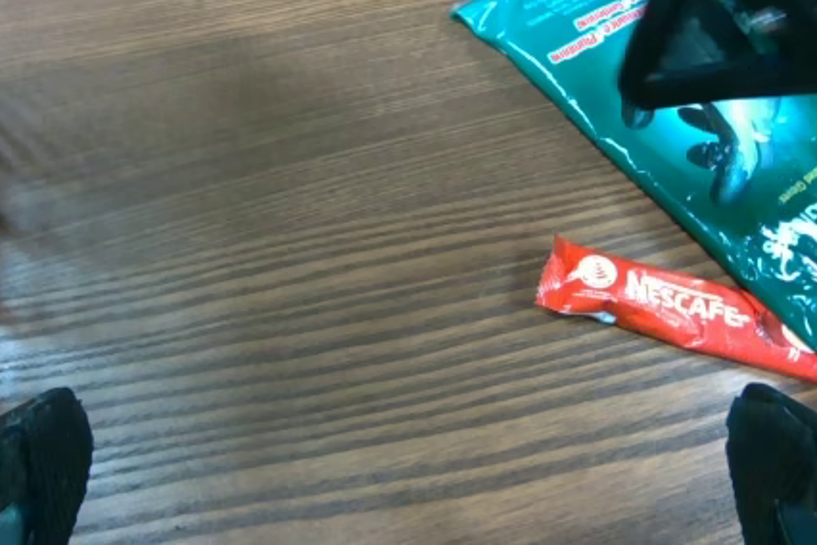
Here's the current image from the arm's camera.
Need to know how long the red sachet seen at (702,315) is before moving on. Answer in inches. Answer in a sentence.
It's about 4.2 inches long.
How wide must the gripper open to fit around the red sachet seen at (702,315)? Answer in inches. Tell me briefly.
Something like 1.1 inches.
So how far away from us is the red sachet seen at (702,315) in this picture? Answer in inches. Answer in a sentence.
The camera is 9.6 inches from the red sachet seen at (702,315).
